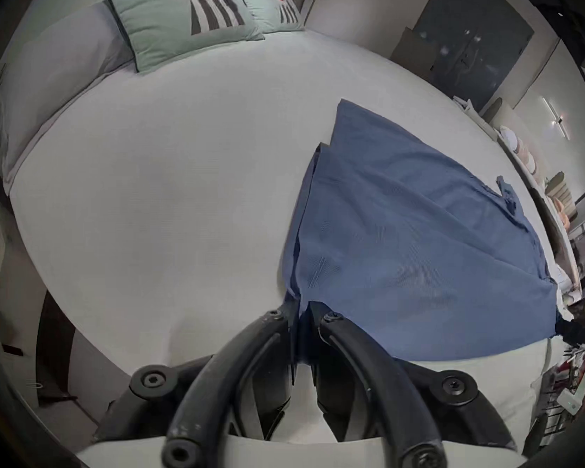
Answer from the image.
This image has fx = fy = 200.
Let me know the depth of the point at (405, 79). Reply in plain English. The point at (405, 79) appears at a camera distance of 56.1 cm.
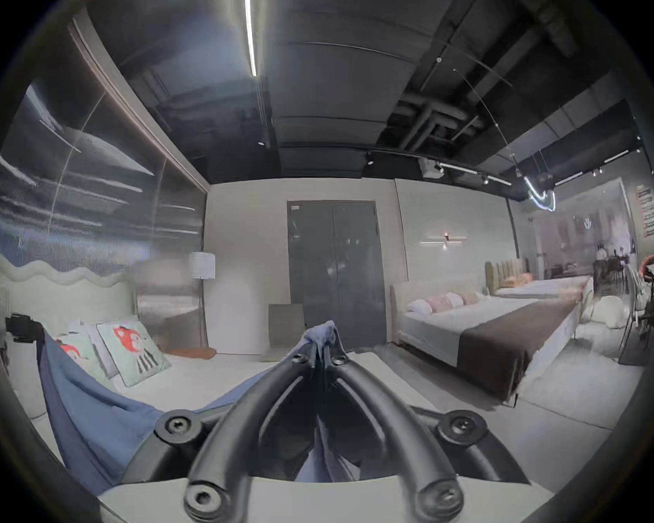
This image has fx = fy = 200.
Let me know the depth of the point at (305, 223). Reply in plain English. The point at (305, 223) appears at a camera distance of 301.5 cm.
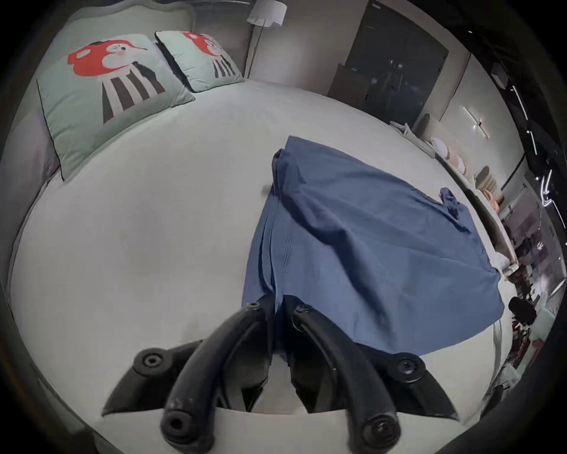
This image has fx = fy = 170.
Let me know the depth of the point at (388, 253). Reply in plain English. The point at (388, 253) appears at a camera distance of 17.1 cm.
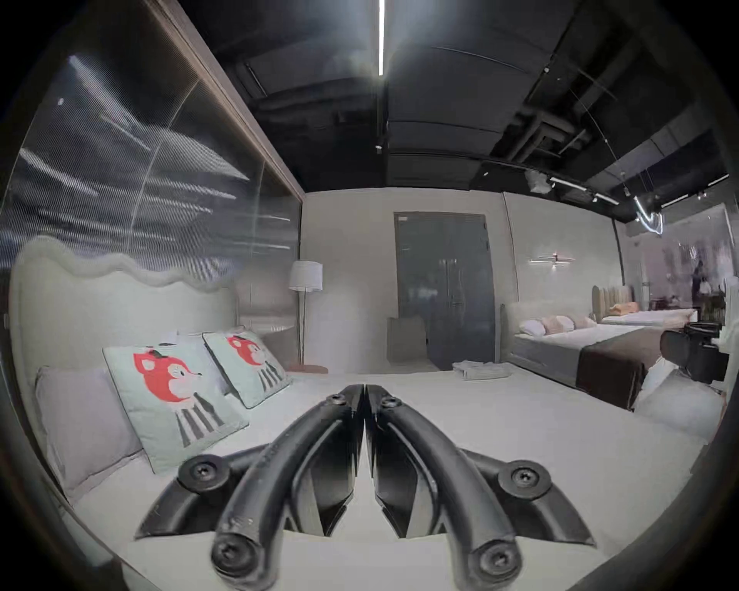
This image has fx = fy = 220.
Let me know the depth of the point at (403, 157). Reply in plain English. The point at (403, 157) appears at a camera distance of 239.4 cm.
